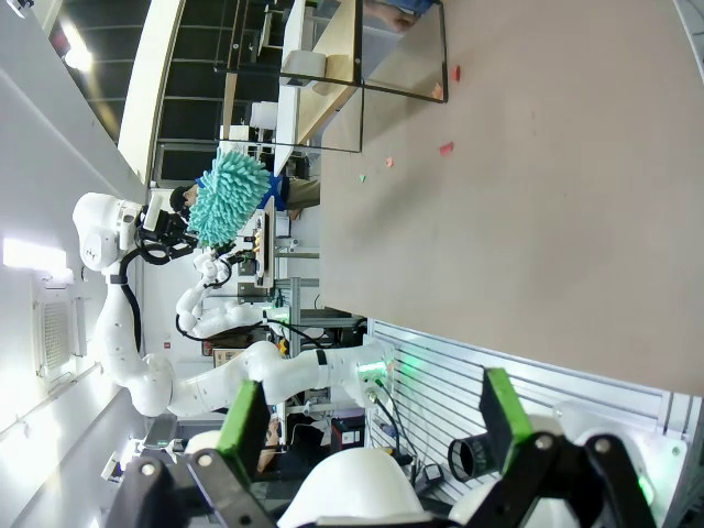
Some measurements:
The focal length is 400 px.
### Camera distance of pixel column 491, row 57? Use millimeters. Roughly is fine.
472 mm

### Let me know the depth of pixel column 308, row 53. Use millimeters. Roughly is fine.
658 mm

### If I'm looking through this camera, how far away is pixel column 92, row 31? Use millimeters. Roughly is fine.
4245 mm

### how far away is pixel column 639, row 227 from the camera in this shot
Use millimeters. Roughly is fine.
286 mm

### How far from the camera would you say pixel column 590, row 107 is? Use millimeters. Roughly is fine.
329 mm

